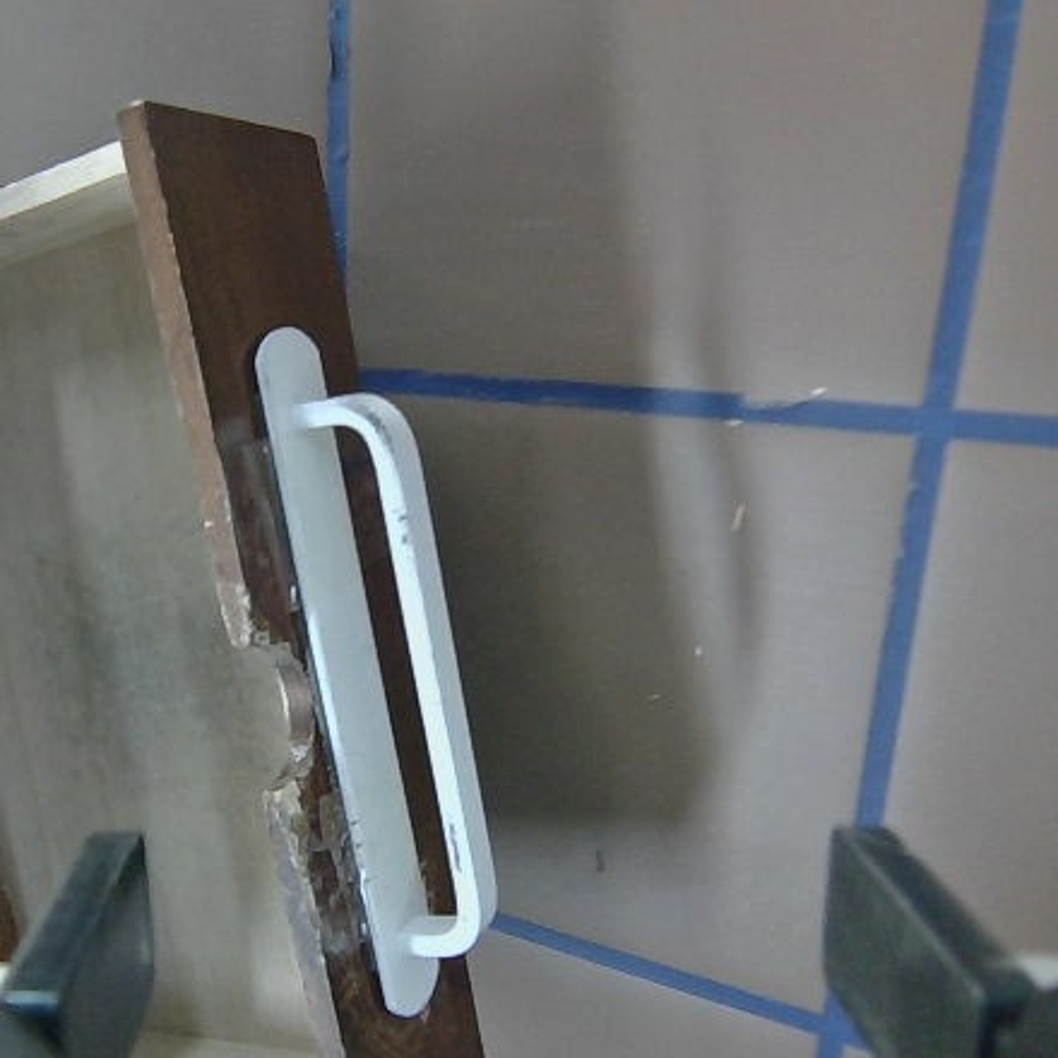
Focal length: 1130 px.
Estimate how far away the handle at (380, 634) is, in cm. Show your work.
Actual size ≈ 16.0 cm
Endpoints: (335, 397), (442, 955)
Size in pixels = sqrt((442 - 335)^2 + (955 - 397)^2) = 568 px
Distance from the camera = focal length * actual size / size in pixels = 1130 * 16.0 / 568 = 31.8 cm
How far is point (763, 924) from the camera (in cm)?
43.8
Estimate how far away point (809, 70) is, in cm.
35.8
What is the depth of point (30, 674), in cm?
43.4
